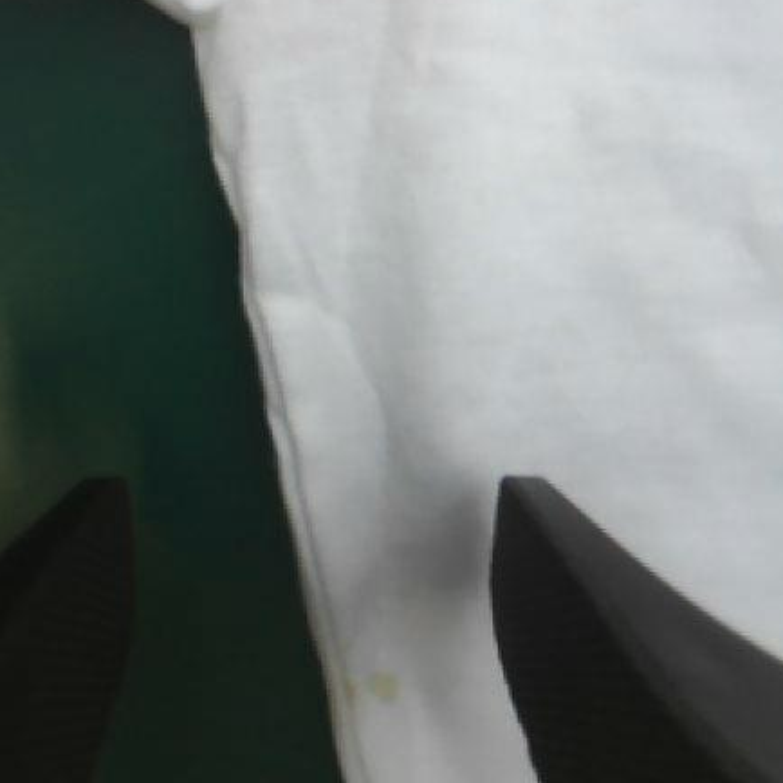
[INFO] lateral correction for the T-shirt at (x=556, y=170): 0.034 m right
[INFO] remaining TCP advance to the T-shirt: 0.027 m
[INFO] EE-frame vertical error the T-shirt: 0.044 m up
